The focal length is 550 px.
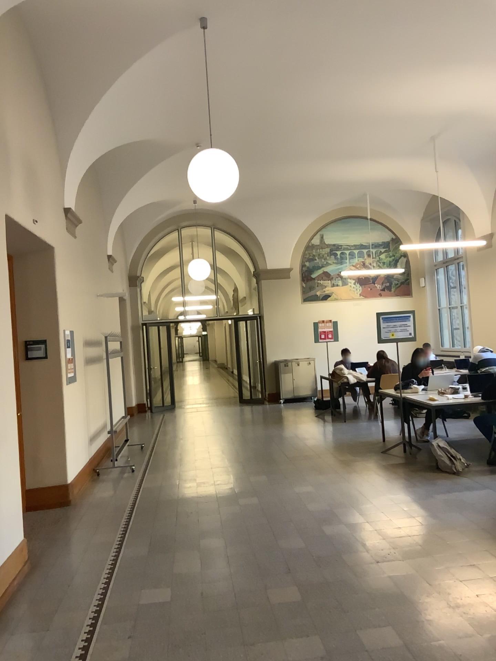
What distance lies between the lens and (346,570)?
3611mm

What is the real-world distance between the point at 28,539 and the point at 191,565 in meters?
1.51

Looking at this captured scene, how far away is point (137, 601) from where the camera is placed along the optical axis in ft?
11.1

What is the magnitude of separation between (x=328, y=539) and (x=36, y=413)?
272 centimetres

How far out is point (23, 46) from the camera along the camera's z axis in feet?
16.1

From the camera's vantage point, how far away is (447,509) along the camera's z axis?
470 cm

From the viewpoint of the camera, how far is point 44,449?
16.4ft

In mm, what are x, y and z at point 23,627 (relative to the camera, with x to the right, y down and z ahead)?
(-1286, 1750, 3164)

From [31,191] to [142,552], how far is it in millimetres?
3122

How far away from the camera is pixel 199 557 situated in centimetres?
399

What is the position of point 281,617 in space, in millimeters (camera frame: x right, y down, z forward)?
(195, 1653, 3094)

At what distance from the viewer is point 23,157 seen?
4586 mm

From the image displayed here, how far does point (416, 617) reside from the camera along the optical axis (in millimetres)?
3006

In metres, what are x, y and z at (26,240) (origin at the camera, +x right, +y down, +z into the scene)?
(-1.92, -0.72, 4.78)

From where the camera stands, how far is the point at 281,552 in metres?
3.98
